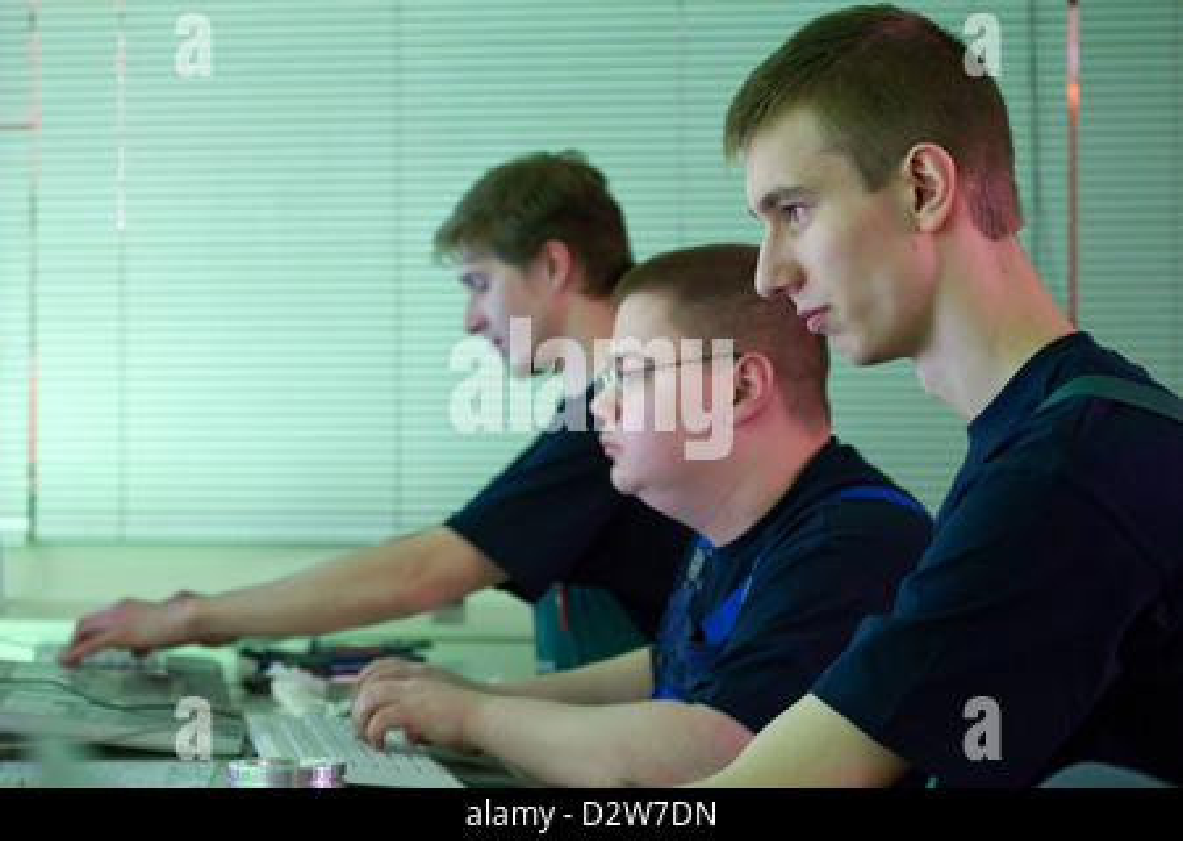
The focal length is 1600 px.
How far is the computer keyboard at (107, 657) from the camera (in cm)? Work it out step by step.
Edges: (33, 653), (165, 663)
Physical size ≈ 18.9 cm
Apparent size = √((165 − 33)² + (663 − 653)²) = 132 px
Distance from the camera = focal length × physical size / apparent size = 1600 × 18.9 / 132 = 229.1 cm
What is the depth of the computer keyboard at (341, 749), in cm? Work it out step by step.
Edges: (245, 719), (465, 786)
Physical size ≈ 24.0 cm
Apparent size = √((465 − 245)² + (786 − 719)²) = 230 px
Distance from the camera = focal length × physical size / apparent size = 1600 × 24.0 / 230 = 167.0 cm
